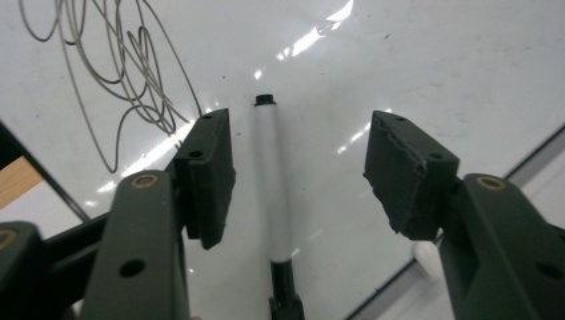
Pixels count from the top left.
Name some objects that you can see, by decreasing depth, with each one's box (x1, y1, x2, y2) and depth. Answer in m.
- white marker with black cap: [253, 95, 304, 320]; 0.136 m
- gray wire: [19, 0, 203, 173]; 0.131 m

